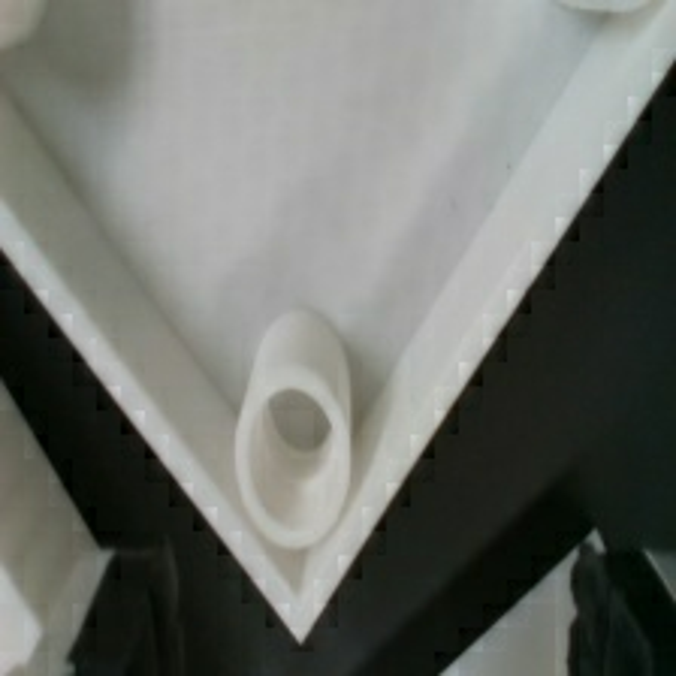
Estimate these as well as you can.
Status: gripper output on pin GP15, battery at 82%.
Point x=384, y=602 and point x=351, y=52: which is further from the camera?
point x=384, y=602
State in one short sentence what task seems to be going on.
The gripper seems to be approaching or inspecting a white tray-like part with a hollow post in its corner.
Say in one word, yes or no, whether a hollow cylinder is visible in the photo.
Yes
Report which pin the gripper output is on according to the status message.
Pin GP15
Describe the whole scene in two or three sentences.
A white, shallow tray-like part with raised edges fills much of the view, with one corner pointing toward the bottom. A hollow white tube stands inside that corner, and parts of other white pieces show at the top edges. The part is set against a dark surface, with dark gripper fingers and more pale objects along the bottom.
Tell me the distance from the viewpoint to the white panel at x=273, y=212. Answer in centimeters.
14.0 centimeters
